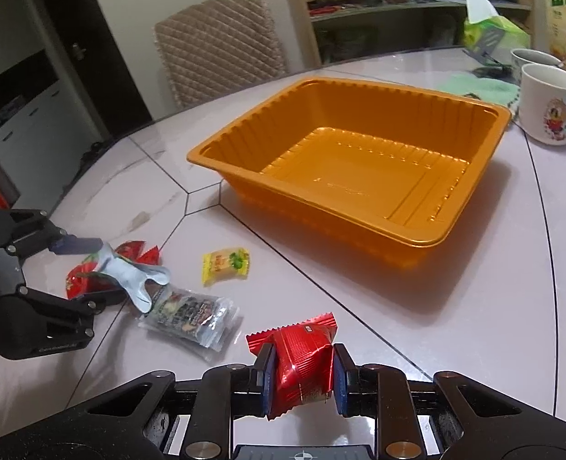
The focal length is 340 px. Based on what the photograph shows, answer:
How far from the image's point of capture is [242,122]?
14.88 inches

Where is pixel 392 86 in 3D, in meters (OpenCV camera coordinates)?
(0.121, -0.167, 0.353)

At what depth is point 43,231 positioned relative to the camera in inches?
9.68

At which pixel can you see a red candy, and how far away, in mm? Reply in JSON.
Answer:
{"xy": [301, 361], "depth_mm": 117}

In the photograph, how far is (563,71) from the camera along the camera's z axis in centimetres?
28.4

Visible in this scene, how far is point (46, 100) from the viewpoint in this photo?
2.199 meters

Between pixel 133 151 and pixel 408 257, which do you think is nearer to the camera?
pixel 408 257

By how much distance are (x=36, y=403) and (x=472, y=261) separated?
0.442m

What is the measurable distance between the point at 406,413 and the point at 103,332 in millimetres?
320

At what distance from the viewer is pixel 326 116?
0.436 meters

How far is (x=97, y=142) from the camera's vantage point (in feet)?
9.323

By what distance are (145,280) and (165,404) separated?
232 millimetres

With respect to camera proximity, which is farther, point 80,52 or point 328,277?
point 80,52

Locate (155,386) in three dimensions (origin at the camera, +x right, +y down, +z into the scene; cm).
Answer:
(-3.4, 3.9, 7.7)

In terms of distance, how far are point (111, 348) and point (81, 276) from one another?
3.97 inches

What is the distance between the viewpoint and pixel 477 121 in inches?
11.56

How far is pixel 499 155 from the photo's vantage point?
12.81 inches

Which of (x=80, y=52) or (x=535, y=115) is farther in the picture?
(x=80, y=52)

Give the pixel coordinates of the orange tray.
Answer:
(464, 173)
